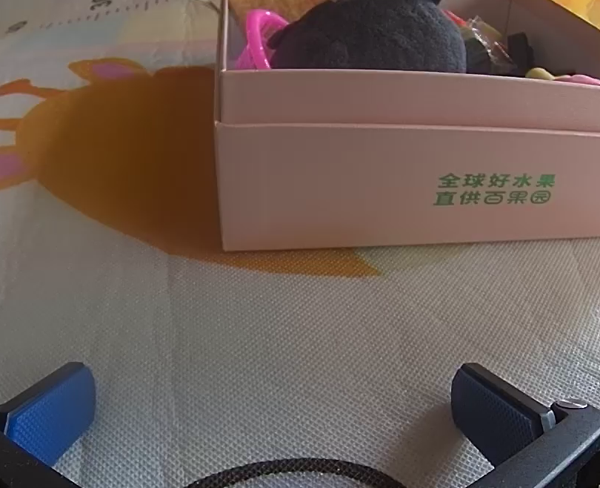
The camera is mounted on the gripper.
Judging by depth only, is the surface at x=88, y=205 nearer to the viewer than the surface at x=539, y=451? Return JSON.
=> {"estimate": false}
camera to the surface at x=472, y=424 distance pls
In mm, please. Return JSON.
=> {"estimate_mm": 128}
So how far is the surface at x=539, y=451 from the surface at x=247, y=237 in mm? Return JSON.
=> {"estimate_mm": 132}
